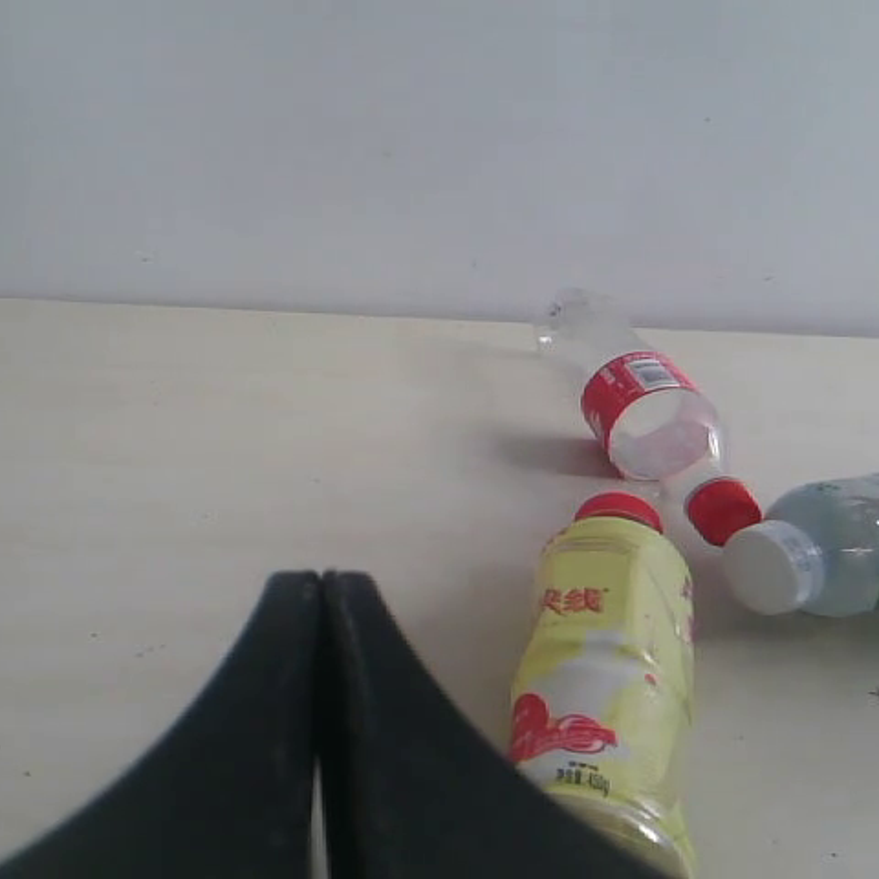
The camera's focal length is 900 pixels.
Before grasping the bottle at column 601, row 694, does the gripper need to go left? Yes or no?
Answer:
no
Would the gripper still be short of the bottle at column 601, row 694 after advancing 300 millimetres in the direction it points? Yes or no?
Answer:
no
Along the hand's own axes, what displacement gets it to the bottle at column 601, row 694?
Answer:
right 93 millimetres / down 127 millimetres / forward 148 millimetres
